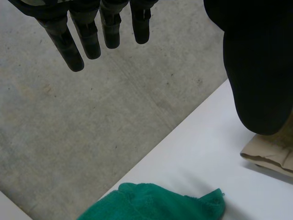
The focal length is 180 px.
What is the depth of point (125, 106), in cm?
66.7
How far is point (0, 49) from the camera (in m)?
0.57
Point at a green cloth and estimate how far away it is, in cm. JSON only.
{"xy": [151, 203], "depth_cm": 32.0}
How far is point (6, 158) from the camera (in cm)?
58.2
